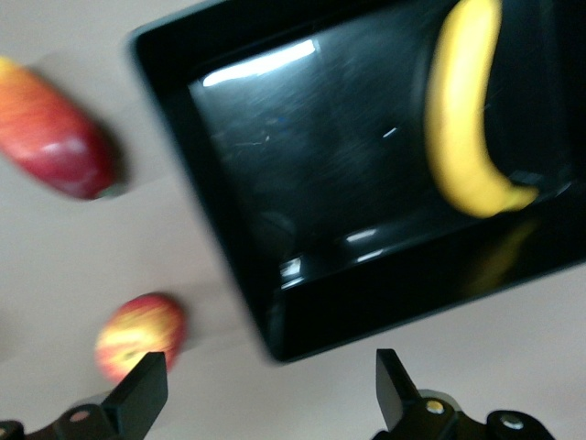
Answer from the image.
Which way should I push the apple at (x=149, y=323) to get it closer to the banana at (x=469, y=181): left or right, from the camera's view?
Right.
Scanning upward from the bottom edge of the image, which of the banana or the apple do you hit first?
The apple.
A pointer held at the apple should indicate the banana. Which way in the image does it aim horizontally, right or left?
Right.
